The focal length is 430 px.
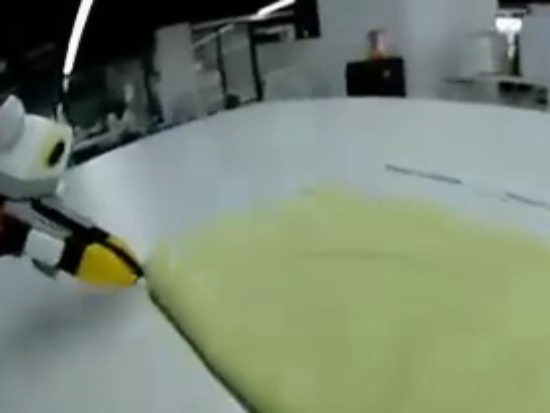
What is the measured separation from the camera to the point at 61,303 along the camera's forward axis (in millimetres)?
367

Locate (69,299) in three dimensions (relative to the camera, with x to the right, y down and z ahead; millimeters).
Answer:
(-200, 70, 371)

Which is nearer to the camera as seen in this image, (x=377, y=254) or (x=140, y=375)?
(x=140, y=375)

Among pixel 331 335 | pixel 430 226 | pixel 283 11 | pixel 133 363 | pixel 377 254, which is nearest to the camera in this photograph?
pixel 331 335

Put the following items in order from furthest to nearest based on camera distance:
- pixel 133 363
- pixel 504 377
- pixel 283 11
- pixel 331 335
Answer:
pixel 283 11, pixel 133 363, pixel 331 335, pixel 504 377

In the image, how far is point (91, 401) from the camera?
0.215 meters

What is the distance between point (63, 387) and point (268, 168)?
454 millimetres

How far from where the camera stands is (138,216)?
56.8 cm

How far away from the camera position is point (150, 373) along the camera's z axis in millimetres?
226

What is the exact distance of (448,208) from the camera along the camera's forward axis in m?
0.358

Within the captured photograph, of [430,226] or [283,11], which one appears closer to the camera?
[430,226]

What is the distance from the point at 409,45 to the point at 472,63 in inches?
18.17

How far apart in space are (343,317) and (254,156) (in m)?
0.555

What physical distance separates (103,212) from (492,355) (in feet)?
2.063

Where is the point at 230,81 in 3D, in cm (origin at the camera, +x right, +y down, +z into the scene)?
(-69.5, -177.5, 587.2)

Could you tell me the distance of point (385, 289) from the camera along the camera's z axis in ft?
0.805

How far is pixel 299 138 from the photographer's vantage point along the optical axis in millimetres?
844

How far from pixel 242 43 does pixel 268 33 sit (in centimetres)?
39.2

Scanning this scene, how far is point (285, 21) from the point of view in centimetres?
567.4

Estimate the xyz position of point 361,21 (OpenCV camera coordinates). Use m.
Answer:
(0.539, -1.446, 3.024)

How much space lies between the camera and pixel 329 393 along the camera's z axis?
0.561ft

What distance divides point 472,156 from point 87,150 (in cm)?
558.1

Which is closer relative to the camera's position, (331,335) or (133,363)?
(331,335)
